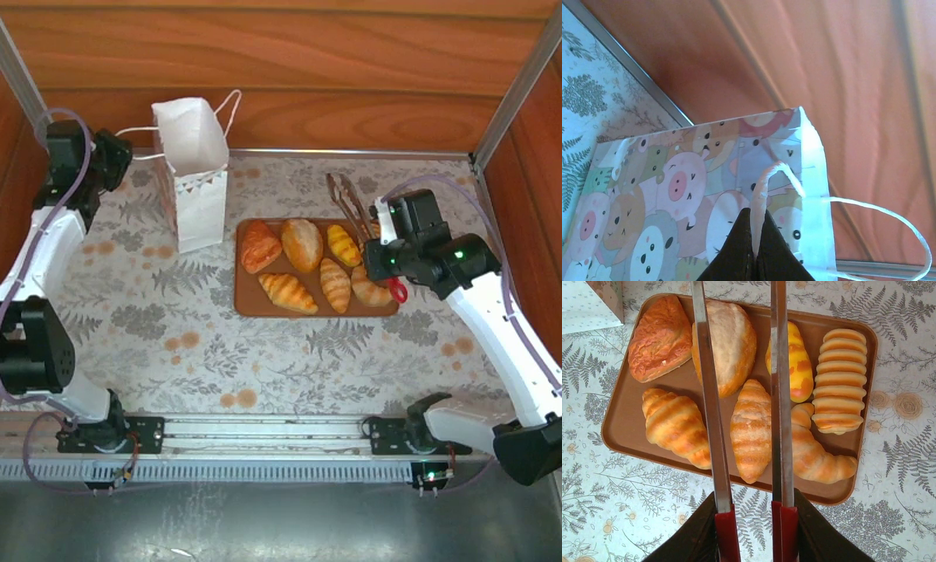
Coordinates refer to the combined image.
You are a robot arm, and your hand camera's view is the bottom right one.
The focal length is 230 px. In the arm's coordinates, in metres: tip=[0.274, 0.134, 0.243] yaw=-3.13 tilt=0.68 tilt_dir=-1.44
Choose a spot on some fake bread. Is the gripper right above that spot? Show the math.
Fake bread: pixel (749, 430)
Spot straight below the gripper: (768, 479)
Offset right in the picture ≈ -0.020 m
Offset up in the picture ≈ 0.061 m
Picture right, in the arm's axes = (cos(yaw), sin(yaw)) = (cos(-3.13), sin(-3.13)) = (-1.000, -0.012)
Picture up, in the arm's axes = (-sin(yaw), cos(yaw)) = (0.012, -1.000)
Move = offset right × picture right + offset up × picture up = -0.020 × (-1.000, -0.012) + 0.061 × (0.012, -1.000) = (0.021, -0.061) m
Target = tip + move = (0.274, 0.134) + (0.021, -0.061) = (0.295, 0.073) m
Distance to move = √(0.021² + (-0.061)²) = 0.065 m
Lined up (within 0.02 m)? 0.065 ≥ 0.02, so no
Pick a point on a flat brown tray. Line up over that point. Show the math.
Flat brown tray: pixel (620, 427)
Spot straight below the gripper: (768, 479)
Offset right in the picture ≈ -0.229 m
Offset up in the picture ≈ 0.080 m
Picture right, in the arm's axes = (cos(yaw), sin(yaw)) = (cos(-3.13), sin(-3.13)) = (-1.000, -0.012)
Picture up, in the arm's axes = (-sin(yaw), cos(yaw)) = (0.012, -1.000)
Move = offset right × picture right + offset up × picture up = -0.229 × (-1.000, -0.012) + 0.080 × (0.012, -1.000) = (0.230, -0.077) m
Target = tip + move = (0.274, 0.134) + (0.230, -0.077) = (0.504, 0.057) m
Distance to move = √(0.230² + (-0.077)²) = 0.243 m
Already lined up (within 0.02 m)? 0.243 ≥ 0.02, so no
